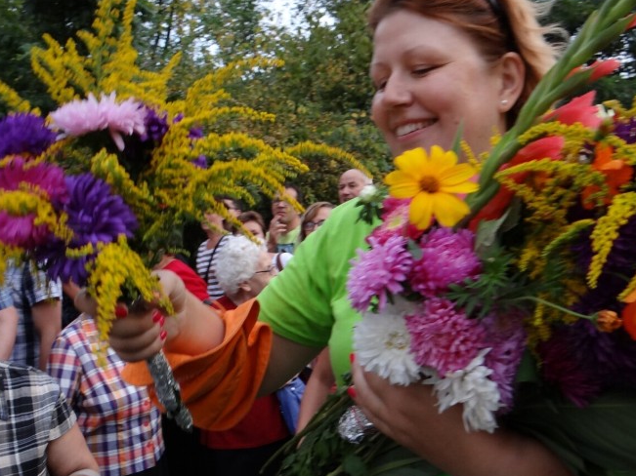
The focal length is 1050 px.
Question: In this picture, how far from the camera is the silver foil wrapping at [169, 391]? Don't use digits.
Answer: one thousand three hundred forty-nine millimetres

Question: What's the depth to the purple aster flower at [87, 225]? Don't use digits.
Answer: one thousand one hundred eighteen millimetres

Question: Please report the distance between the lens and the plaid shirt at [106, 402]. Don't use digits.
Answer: two thousand four hundred ninety-three millimetres

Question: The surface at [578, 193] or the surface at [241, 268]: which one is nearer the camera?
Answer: the surface at [578, 193]

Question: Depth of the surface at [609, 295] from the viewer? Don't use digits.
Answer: one thousand one hundred seven millimetres

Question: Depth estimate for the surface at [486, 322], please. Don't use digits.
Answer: one thousand one hundred forty-three millimetres

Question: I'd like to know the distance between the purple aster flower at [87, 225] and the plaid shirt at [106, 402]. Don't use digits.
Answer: one thousand four hundred sixty-one millimetres

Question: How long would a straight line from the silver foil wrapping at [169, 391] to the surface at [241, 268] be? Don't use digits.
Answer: one thousand seven hundred six millimetres

